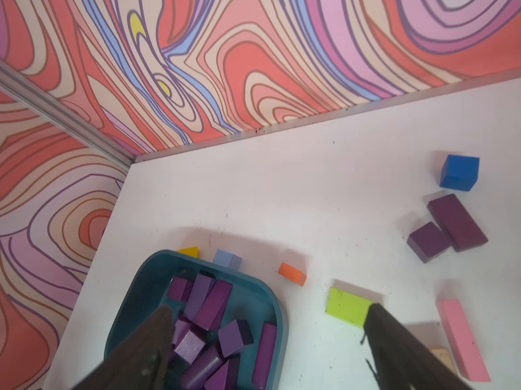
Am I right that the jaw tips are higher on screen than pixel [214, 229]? No.
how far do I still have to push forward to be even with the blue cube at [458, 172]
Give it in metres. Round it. 0.19 metres.
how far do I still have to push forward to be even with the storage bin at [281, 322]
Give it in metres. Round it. 0.09 metres.
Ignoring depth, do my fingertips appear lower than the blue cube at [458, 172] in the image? Yes.
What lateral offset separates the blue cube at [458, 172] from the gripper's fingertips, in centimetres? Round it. Right by 23 centimetres.
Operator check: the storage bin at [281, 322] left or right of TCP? Right.
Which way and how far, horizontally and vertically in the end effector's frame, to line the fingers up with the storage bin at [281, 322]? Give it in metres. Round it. Right by 0.01 metres, down by 0.14 metres.
